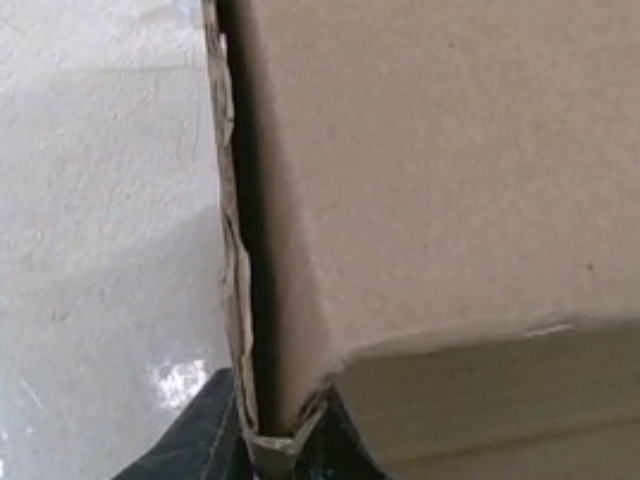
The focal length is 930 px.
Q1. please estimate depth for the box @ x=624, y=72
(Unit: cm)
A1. 8.7cm

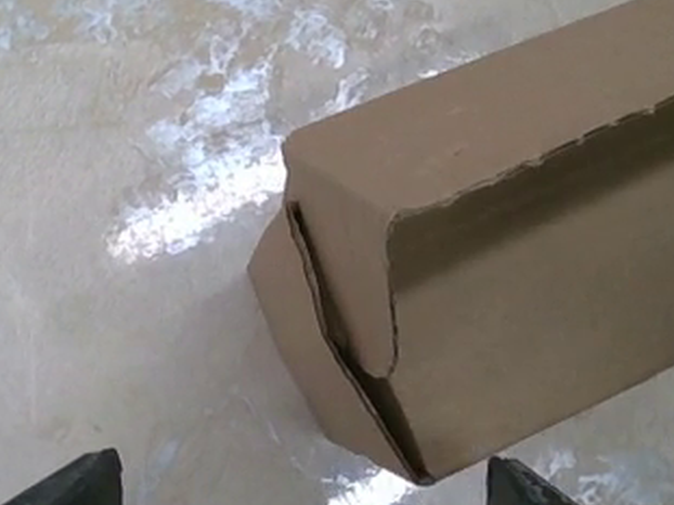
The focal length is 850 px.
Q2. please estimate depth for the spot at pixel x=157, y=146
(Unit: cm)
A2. 25.7cm

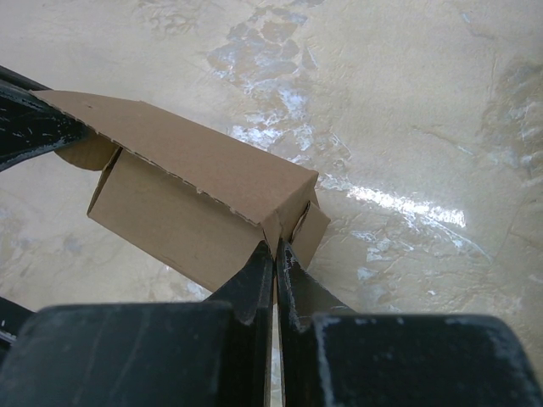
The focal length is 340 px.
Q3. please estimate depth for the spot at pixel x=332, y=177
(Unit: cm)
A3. 25.2cm

